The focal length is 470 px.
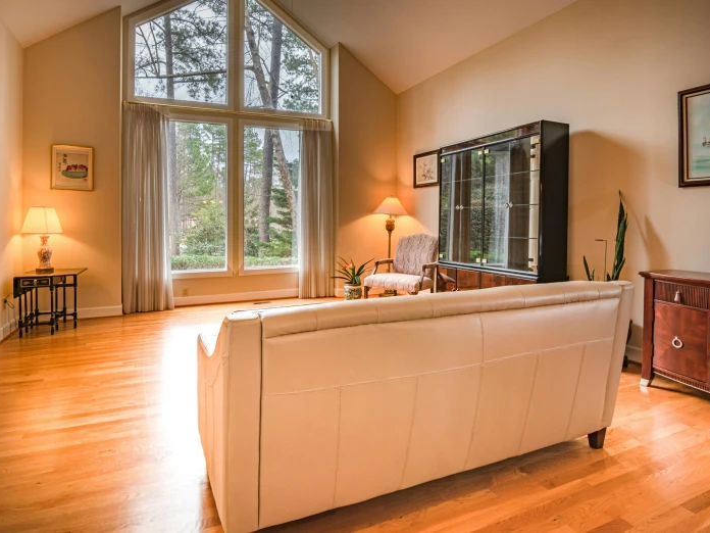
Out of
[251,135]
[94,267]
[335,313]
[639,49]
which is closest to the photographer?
[335,313]

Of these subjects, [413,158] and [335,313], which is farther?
[413,158]

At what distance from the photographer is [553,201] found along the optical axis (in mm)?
4003

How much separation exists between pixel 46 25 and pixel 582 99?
203 inches

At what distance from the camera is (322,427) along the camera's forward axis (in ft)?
5.00

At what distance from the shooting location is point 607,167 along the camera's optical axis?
150 inches

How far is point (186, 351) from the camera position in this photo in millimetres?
3984

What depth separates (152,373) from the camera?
3406 mm

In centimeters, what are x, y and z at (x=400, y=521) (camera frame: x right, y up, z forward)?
(16, -92, 170)

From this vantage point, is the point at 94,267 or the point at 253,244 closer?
the point at 94,267

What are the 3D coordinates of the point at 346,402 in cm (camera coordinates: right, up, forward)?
(-3, -44, 154)

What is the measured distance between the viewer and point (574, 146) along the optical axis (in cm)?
409

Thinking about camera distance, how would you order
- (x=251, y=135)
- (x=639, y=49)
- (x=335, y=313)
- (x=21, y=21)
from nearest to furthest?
(x=335, y=313) < (x=639, y=49) < (x=21, y=21) < (x=251, y=135)

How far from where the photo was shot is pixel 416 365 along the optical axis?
1631 millimetres

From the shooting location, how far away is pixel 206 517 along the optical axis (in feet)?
5.66

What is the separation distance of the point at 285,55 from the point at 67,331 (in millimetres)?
4341

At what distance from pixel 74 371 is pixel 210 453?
2251mm

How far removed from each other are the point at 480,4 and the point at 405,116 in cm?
218

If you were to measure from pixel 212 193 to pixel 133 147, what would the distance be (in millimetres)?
1049

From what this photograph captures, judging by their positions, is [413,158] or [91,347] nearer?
[91,347]

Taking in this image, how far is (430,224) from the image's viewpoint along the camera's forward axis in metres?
6.17

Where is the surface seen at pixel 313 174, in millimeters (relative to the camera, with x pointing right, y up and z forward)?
(-568, 1269, 6472)

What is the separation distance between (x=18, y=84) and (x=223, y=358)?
16.1 feet
